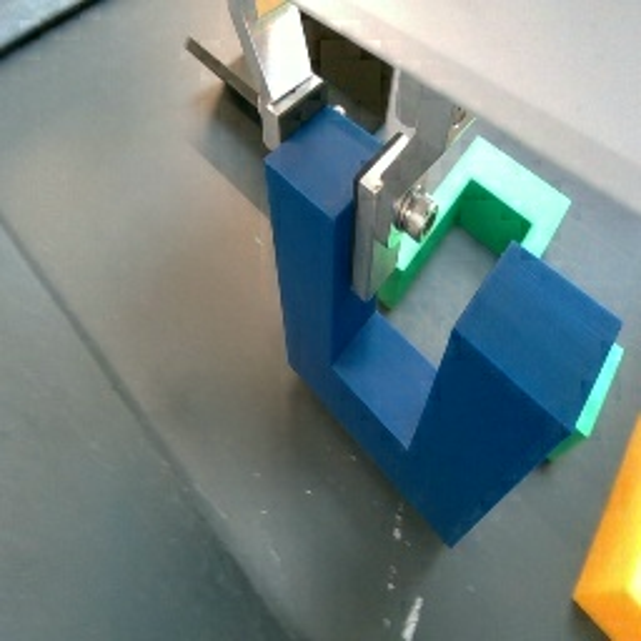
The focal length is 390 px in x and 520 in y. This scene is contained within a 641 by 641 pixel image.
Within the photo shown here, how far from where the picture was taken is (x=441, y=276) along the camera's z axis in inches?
9.43

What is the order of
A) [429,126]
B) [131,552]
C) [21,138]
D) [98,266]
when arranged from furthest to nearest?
1. [21,138]
2. [98,266]
3. [131,552]
4. [429,126]

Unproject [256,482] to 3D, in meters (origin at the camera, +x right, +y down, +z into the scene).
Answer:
(-0.028, 0.059, 0.191)

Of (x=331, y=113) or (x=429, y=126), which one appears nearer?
(x=429, y=126)

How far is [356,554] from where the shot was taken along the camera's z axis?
17.8 cm

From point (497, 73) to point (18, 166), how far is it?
321 mm

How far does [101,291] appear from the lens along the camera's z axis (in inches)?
9.16

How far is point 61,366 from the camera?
0.188m

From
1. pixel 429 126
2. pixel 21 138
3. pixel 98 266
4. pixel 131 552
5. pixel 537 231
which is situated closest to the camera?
pixel 429 126

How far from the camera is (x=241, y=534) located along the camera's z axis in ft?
0.594

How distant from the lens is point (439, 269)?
0.242m

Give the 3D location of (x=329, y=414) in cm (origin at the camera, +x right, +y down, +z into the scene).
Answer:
(0.8, 3.7, 20.5)

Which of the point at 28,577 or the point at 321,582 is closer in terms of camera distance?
the point at 28,577

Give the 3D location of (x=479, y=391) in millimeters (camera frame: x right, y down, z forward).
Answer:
(44, 14, 103)

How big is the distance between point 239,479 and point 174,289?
0.317 ft

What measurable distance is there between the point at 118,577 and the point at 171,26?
0.338m

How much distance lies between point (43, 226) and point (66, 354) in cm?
9.5

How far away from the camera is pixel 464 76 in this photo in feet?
0.220

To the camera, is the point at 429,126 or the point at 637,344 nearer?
the point at 429,126

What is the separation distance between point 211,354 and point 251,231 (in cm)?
6.9

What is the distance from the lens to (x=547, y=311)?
0.099 metres

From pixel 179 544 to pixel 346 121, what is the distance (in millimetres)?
140

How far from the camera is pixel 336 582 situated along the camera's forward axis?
0.174 metres
